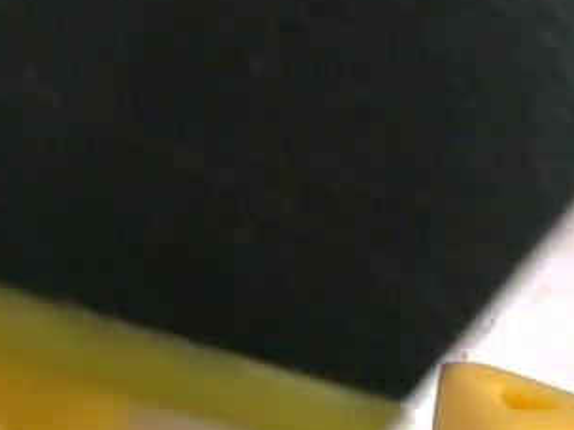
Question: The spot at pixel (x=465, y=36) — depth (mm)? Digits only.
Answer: 37

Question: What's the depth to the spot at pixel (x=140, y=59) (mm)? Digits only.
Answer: 39

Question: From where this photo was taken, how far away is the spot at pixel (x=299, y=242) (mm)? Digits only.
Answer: 41

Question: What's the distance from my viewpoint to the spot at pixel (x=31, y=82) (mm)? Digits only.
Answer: 41

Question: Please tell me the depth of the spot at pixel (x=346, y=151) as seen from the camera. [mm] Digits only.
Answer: 40

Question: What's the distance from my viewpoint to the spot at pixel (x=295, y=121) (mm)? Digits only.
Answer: 40

